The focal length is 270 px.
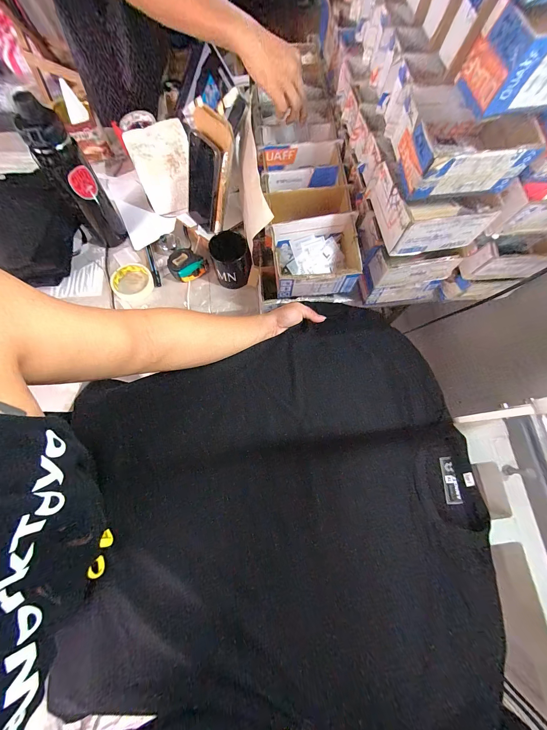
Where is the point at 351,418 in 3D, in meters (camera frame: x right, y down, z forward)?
(0.129, 0.088, 0.452)

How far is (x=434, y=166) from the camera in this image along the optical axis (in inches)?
14.36

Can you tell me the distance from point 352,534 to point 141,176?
33.76 inches

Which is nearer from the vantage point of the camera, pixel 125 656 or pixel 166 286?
pixel 125 656

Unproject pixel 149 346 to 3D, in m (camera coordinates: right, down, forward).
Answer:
(-0.162, -0.025, 0.360)

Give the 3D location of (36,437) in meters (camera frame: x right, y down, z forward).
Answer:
(-0.183, 0.056, 0.212)

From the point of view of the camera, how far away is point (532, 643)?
73.8cm

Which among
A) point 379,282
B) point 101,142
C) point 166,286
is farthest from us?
point 101,142

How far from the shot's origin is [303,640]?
1.245ft

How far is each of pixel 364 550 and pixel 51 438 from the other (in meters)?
0.435

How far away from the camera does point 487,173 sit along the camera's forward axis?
0.391 metres

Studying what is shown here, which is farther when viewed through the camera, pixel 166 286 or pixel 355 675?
pixel 166 286

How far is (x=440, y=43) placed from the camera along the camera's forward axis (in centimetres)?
38.5

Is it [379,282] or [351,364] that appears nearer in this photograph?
[351,364]

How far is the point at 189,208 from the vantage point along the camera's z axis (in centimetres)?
69.4

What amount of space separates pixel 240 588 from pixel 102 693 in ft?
0.644

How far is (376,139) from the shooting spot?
0.481 m

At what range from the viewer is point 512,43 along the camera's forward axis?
0.297 m

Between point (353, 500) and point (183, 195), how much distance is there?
2.475 ft

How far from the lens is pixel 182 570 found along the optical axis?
1.297 feet

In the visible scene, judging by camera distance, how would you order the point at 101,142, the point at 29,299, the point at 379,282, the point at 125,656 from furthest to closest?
the point at 101,142 > the point at 379,282 > the point at 125,656 > the point at 29,299

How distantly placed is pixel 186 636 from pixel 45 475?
1.058ft

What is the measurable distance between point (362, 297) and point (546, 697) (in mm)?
1089
